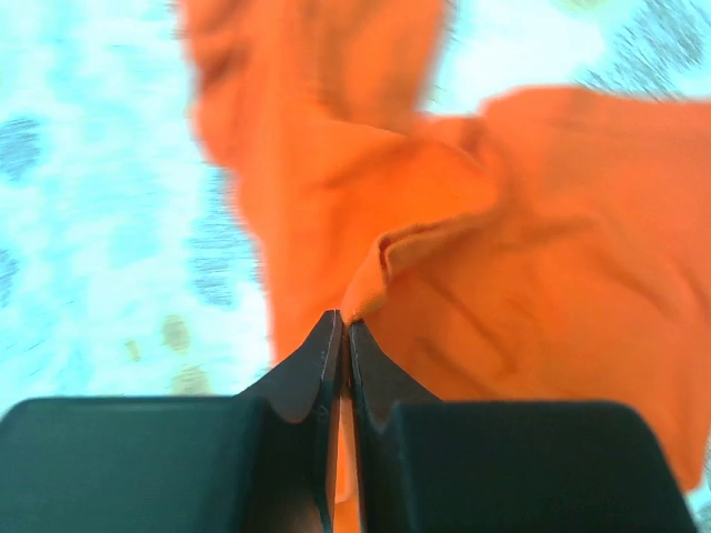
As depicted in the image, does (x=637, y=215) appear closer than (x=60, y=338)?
Yes

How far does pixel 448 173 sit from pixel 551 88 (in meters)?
0.070

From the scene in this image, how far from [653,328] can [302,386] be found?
20.9 cm

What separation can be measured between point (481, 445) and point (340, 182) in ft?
0.721

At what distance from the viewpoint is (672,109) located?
214mm

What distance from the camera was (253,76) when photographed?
26.8cm

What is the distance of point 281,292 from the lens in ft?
0.835

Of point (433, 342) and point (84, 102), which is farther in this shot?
point (84, 102)

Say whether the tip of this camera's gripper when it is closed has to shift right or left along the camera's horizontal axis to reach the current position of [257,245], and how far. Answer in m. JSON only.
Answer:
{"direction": "left", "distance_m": 0.055}

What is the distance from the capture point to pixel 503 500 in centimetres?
2.9

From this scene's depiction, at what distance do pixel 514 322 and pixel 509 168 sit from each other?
0.081 metres

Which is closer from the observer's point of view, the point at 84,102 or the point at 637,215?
the point at 637,215

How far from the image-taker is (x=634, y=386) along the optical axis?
0.707 ft

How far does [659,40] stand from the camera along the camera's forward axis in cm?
21.5

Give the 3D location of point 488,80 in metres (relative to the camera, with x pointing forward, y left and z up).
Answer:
(0.238, -0.078, 0.104)

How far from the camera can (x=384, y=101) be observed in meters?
0.251

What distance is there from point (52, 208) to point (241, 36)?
7.59 inches

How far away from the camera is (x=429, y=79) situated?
247 mm

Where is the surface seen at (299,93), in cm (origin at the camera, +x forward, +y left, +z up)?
(25.2, 2.7, 10.3)

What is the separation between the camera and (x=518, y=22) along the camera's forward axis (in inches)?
9.18

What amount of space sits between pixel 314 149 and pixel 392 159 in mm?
44

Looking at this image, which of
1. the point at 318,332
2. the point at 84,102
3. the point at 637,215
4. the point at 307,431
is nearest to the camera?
the point at 307,431

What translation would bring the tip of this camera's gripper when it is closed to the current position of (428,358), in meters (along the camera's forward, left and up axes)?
(0.077, -0.044, -0.028)

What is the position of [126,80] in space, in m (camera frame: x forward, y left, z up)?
(0.306, 0.156, 0.135)

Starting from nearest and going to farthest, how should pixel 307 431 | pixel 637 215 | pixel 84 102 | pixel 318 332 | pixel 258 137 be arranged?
pixel 307 431
pixel 318 332
pixel 637 215
pixel 258 137
pixel 84 102

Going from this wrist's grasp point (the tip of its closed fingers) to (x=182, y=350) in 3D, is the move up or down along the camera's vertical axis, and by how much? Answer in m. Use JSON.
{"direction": "down", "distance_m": 0.036}

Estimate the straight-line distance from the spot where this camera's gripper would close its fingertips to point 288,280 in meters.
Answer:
0.106
